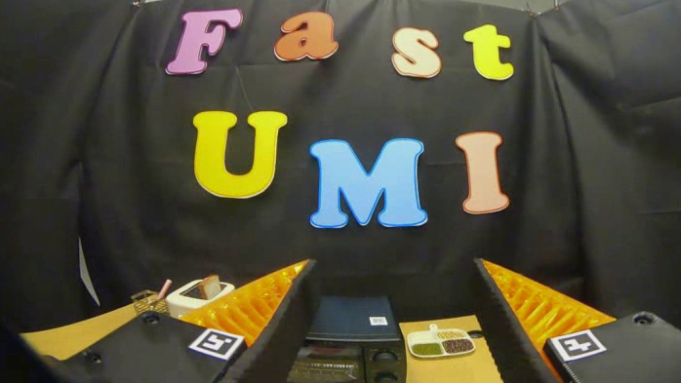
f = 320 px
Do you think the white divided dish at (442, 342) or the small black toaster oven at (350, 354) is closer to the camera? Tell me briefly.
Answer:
The small black toaster oven, it seems.
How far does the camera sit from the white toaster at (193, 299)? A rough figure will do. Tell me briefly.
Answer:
That's 66 cm.
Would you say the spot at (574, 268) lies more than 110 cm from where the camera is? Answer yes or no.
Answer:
No.
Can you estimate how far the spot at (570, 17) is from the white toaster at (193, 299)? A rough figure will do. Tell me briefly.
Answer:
160 cm or so.
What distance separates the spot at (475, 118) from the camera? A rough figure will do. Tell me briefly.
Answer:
Roughly 97 cm from the viewpoint.
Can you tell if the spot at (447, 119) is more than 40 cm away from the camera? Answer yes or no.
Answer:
Yes.
